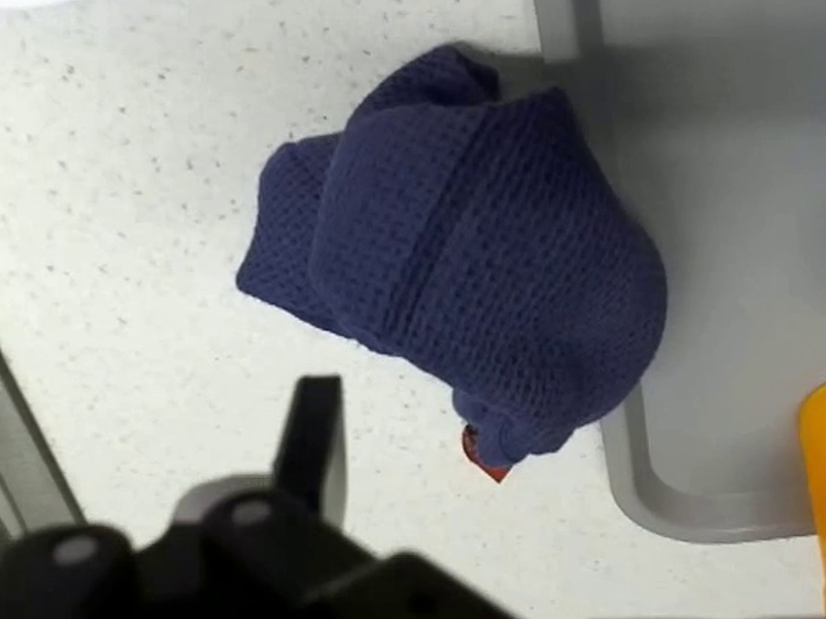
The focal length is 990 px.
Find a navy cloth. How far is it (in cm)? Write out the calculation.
Position in the image: (449, 245)
Edges: (393, 354), (571, 108)
Apparent span = sqrt((571 - 393)**2 + (354 - 108)**2) = 304 px
True span ~ 9.1 cm
Depth = focal length * true span / apparent span = 990 * 9.1 / 304 = 29.6 cm
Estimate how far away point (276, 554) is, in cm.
10.4
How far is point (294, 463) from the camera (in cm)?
12.9
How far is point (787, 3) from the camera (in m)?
0.320
